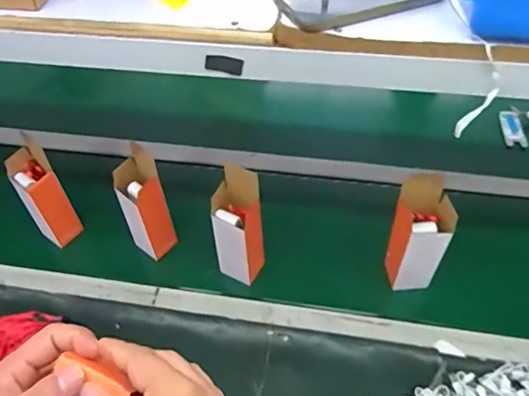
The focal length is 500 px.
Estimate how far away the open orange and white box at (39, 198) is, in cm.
91.9
